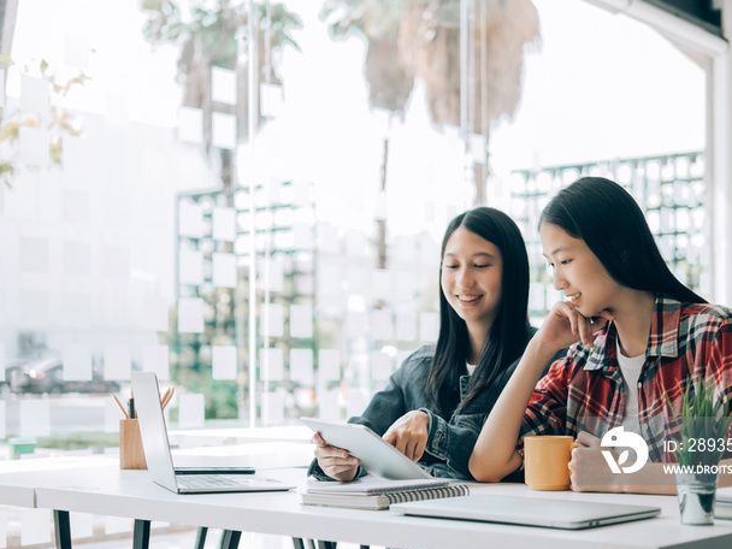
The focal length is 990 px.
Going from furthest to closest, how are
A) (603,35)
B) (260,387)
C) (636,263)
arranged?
(603,35) > (260,387) > (636,263)

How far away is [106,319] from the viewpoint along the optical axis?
3.27 meters

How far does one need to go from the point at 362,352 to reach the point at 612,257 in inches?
105

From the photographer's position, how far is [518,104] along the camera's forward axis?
5145 mm

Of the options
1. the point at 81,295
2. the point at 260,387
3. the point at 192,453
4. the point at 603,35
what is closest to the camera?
the point at 192,453

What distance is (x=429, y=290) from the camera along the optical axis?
182 inches

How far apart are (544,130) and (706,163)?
1630mm

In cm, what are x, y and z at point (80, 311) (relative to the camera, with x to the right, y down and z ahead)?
(-92, 12, 320)

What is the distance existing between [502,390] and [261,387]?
209cm

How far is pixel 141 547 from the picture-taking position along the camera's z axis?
5.79 feet

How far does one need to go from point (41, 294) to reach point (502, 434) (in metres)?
1.89

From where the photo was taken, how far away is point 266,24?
3.93 metres

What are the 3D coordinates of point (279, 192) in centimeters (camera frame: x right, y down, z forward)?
(-34, -33, 390)

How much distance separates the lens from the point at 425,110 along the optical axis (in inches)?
183

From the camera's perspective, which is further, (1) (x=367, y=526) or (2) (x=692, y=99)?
(2) (x=692, y=99)

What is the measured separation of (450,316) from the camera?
2.10 m

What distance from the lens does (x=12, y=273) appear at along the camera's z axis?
3027 millimetres

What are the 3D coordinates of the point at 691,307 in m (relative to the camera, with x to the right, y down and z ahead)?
(0.54, 0.06, 1.64)

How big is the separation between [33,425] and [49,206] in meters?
0.68

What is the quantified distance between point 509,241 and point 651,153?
4130 mm

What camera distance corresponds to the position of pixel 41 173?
3.11 metres

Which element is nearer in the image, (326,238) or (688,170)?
(326,238)
